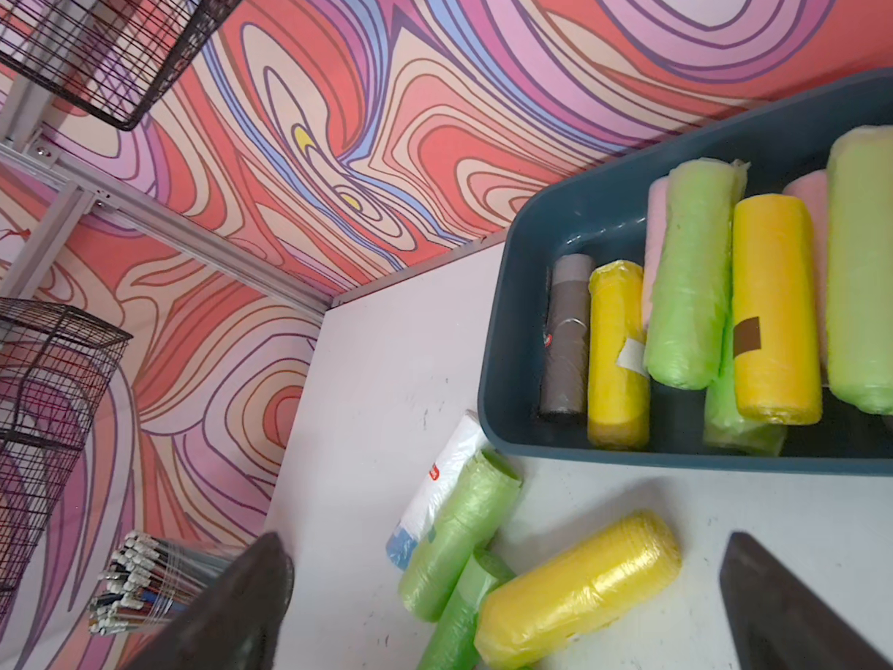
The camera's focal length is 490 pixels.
**If the camera pans left, will the dark teal storage box at column 586, row 214 drift toward the middle of the frame?**
no

**Hooking the dark teal storage box at column 586, row 214 and towing it leftward across the picture would take it which way, away from the centre or toward the centre?**
toward the centre

